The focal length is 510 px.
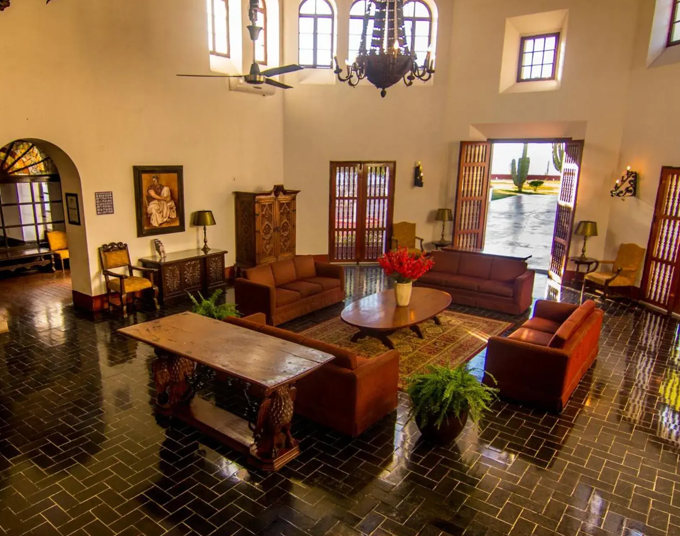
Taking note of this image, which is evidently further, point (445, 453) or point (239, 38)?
point (239, 38)

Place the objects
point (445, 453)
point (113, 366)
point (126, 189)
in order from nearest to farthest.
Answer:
point (445, 453) → point (113, 366) → point (126, 189)

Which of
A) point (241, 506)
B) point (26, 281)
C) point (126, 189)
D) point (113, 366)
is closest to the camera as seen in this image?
point (241, 506)

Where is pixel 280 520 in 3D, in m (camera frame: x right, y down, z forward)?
(-0.49, 2.07, 4.10)

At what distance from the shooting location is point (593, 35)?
10.9m

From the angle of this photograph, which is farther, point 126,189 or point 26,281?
point 26,281

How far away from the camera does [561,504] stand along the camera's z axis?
13.9 feet

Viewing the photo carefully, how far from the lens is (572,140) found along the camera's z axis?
38.2ft

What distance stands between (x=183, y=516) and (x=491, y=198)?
1971cm

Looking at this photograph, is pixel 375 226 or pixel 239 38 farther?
pixel 375 226

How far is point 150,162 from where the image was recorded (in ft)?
32.5

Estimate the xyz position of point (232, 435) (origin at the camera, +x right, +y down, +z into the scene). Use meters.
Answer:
(-1.09, 1.71, 5.17)

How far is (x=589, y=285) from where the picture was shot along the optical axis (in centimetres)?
1129

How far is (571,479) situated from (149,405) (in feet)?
15.2

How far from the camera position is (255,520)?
4.11 metres

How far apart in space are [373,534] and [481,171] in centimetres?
1059

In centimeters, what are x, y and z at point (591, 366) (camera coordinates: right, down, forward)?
(369, 145, 717)

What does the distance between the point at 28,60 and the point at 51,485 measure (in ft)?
20.9

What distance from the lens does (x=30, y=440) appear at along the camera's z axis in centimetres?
529

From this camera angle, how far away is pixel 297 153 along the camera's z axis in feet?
41.9

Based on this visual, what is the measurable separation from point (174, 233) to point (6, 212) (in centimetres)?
422

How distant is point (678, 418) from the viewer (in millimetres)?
5736

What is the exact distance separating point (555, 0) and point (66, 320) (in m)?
11.9
